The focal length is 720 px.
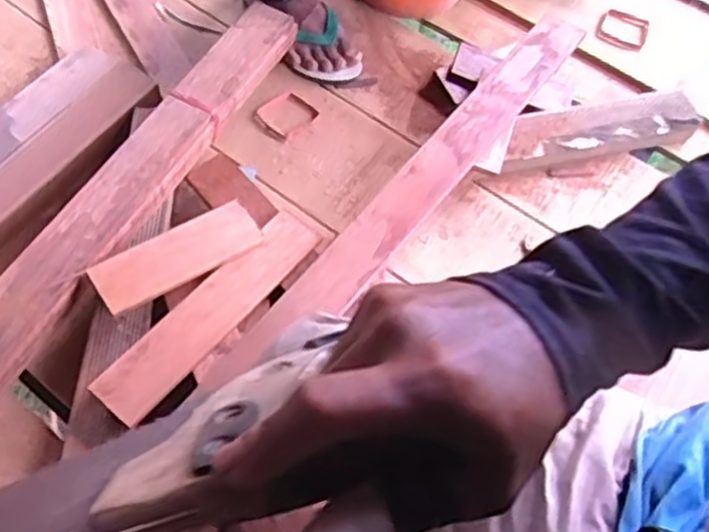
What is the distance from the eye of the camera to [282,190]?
1007mm

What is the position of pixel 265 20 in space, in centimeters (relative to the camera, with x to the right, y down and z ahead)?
(-12.8, -35.0, 100.1)

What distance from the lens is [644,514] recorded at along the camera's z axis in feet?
1.66

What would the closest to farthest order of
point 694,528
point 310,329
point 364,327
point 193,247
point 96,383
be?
point 364,327 → point 694,528 → point 310,329 → point 96,383 → point 193,247

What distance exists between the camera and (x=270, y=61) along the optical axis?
3.272 ft

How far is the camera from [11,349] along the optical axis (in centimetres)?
74.3

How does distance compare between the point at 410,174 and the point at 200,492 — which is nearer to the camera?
the point at 200,492

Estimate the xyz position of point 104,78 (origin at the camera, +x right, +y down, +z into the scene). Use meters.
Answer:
(-0.358, -0.269, 0.990)

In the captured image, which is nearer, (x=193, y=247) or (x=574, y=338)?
(x=574, y=338)

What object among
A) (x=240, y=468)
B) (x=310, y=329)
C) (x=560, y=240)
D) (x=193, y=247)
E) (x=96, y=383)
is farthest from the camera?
(x=193, y=247)

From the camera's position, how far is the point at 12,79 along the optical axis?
3.371 ft

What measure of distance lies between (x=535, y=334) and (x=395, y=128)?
0.84 metres

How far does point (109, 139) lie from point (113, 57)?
0.628 feet

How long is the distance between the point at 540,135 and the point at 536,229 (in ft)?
0.46

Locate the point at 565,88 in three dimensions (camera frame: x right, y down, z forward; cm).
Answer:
(32.1, -27.6, 114.6)

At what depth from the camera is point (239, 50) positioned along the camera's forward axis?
97.5cm

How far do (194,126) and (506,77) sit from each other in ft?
1.46

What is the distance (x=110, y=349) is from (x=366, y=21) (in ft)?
2.31

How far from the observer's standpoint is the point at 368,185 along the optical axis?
40.74 inches

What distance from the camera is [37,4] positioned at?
108.7 centimetres

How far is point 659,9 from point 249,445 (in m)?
1.27

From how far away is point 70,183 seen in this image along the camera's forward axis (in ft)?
2.92

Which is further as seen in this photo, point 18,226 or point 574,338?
point 18,226
